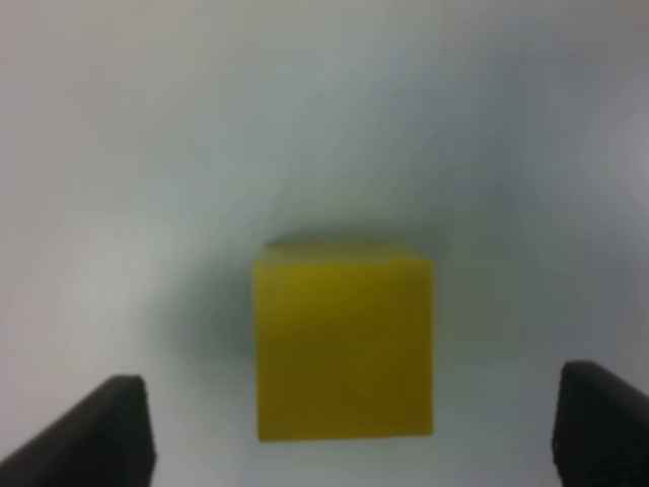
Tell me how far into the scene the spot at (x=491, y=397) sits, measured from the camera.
About 18.2 centimeters.
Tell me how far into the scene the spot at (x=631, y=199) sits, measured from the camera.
About 17.9 centimeters.
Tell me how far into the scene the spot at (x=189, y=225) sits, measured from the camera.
About 17.5 centimeters.
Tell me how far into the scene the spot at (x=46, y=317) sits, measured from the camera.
About 17.5 centimeters.
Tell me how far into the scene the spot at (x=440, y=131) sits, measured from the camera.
About 17.6 centimeters.
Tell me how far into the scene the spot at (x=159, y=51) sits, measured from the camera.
About 17.1 centimeters.
